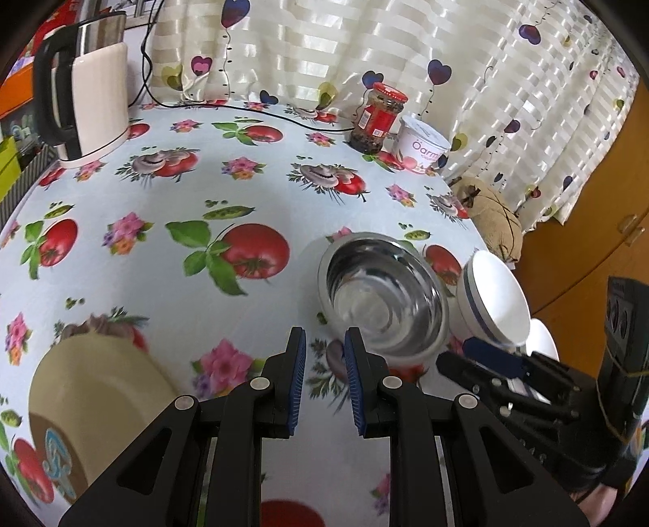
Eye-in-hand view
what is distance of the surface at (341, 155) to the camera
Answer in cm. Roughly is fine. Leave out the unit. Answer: 39
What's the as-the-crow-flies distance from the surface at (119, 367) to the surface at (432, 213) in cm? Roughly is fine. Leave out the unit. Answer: 44
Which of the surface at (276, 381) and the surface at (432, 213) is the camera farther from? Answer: surface at (432, 213)
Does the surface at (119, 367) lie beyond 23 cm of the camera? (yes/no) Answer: No.
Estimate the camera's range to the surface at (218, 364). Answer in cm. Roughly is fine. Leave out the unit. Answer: 17
